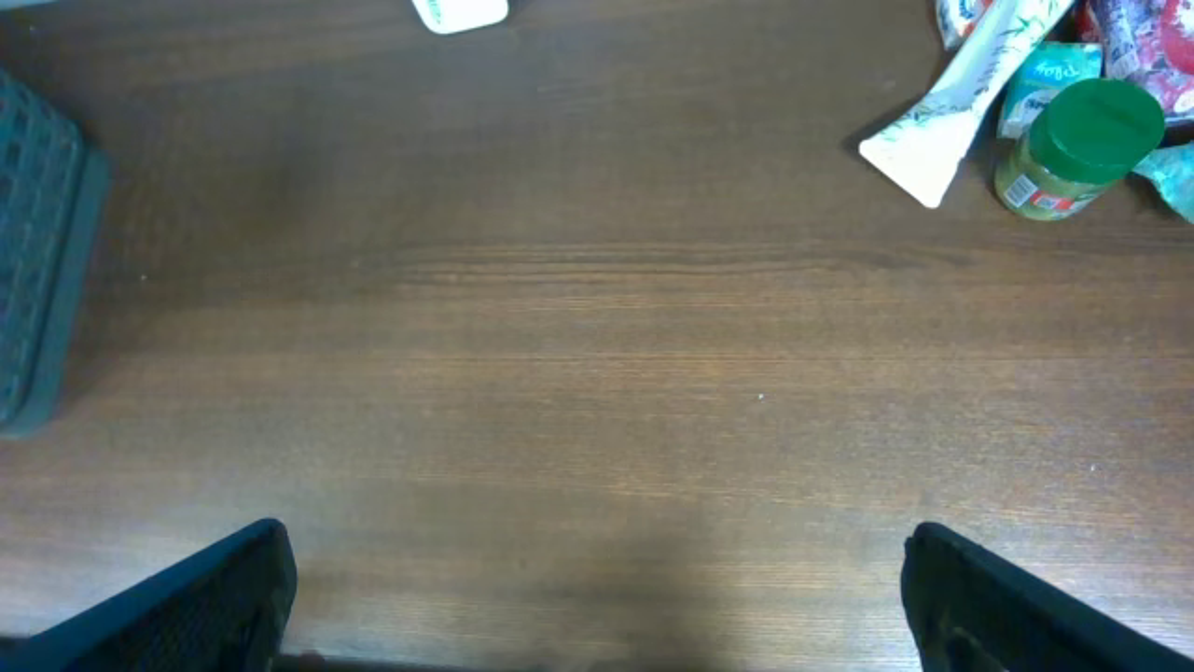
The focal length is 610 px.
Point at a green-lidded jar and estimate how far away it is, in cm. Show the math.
Position in the image: (1096, 131)
Edges: (1042, 112), (1109, 184)
Size in the image = sqrt((1109 - 1042)**2 + (184 - 112)**2) = 98 px
Actual size ~ 6.4 cm
Depth = focal length * actual size / size in the image = 610 * 6.4 / 98 = 39.8 cm
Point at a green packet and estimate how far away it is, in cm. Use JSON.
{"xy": [1058, 64], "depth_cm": 46.3}
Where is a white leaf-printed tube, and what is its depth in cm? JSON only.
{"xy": [918, 148], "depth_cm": 46.9}
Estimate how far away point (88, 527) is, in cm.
56.1
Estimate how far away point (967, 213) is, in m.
0.478
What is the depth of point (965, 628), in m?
0.079
